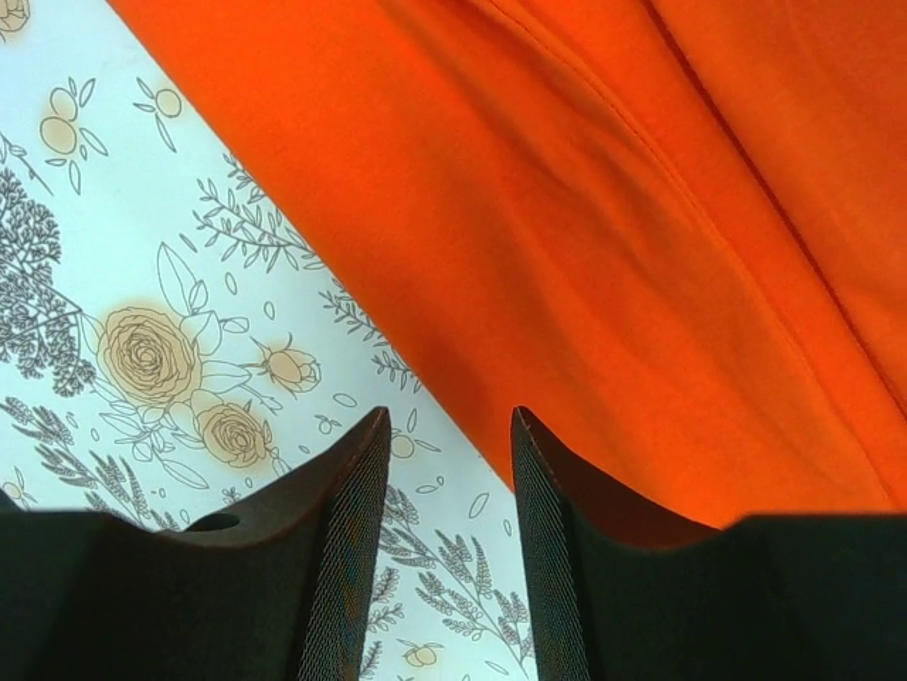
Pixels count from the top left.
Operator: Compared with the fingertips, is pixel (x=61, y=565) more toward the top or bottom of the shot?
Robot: Bottom.
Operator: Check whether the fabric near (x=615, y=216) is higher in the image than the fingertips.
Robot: Yes.
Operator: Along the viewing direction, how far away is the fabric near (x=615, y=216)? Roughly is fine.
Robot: 156 mm.
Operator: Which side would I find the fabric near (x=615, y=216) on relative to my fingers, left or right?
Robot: Right.
